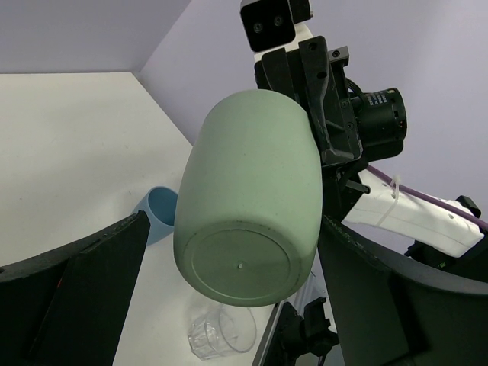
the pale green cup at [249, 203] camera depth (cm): 10.4
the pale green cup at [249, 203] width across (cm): 6.0
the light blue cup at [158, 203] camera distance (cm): 52.5
